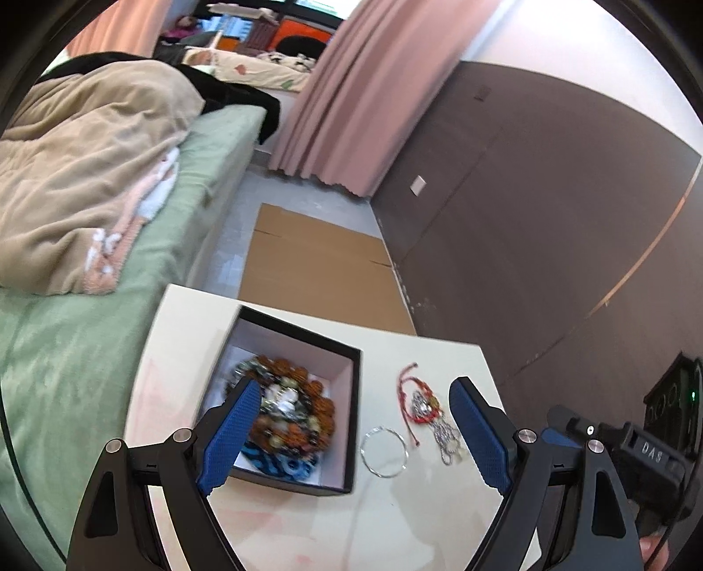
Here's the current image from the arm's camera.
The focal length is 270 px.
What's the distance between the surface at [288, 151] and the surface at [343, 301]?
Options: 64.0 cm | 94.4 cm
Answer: 94.4 cm
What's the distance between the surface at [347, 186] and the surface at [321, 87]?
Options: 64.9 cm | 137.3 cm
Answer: 64.9 cm
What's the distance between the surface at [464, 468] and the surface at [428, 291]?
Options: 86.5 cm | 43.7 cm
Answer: 86.5 cm
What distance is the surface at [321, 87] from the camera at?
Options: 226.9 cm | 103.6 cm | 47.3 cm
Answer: 103.6 cm
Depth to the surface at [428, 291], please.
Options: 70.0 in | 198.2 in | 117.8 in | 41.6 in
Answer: 41.6 in
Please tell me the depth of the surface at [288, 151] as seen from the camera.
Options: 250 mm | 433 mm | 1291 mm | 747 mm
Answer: 1291 mm
